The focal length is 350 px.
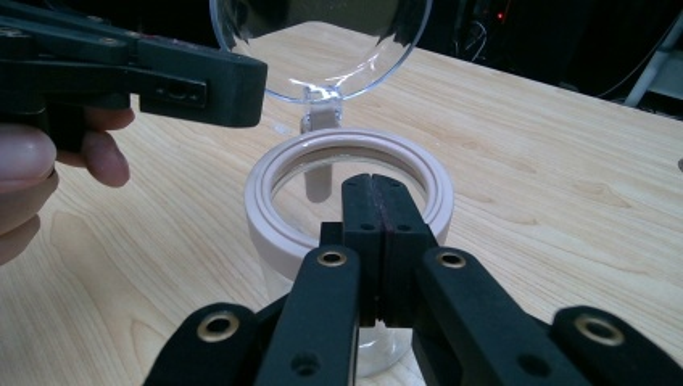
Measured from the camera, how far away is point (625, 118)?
1.140 feet

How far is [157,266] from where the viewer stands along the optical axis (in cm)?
21.8

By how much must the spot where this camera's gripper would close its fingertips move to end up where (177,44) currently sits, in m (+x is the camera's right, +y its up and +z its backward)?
(-0.063, 0.056, -0.004)

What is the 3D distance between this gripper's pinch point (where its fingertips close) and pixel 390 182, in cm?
1.3

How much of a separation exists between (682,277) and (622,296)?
45mm

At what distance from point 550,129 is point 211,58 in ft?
1.08

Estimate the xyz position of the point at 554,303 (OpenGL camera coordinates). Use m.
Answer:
(0.121, -0.063, -0.197)

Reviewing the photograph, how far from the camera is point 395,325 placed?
0.273 ft

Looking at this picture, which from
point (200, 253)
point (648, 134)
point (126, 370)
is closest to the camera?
point (126, 370)

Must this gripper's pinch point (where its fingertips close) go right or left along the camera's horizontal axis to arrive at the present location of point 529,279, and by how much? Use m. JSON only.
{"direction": "right", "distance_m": 0.104}

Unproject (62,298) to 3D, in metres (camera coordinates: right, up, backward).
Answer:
(-0.162, -0.061, -0.202)

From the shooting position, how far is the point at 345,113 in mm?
359

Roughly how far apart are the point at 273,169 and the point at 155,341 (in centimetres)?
11.9

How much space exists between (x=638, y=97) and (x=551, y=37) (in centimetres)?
36.9

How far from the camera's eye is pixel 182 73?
11.2 centimetres

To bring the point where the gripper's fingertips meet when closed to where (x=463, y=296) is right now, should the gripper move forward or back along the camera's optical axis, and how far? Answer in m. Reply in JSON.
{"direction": "back", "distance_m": 0.051}

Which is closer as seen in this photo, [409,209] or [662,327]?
[409,209]

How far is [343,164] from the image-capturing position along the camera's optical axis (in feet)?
0.54

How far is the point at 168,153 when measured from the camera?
31.0 centimetres

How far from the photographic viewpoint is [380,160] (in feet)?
0.52

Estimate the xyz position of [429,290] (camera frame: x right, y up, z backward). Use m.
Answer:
(0.018, -0.019, -0.069)

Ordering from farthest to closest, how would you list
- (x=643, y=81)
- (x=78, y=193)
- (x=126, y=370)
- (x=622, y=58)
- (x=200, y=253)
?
1. (x=622, y=58)
2. (x=643, y=81)
3. (x=78, y=193)
4. (x=200, y=253)
5. (x=126, y=370)

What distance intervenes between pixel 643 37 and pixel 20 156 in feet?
5.76

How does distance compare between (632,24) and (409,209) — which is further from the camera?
(632,24)

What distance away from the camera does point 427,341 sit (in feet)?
0.24

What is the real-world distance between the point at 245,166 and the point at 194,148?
59 mm
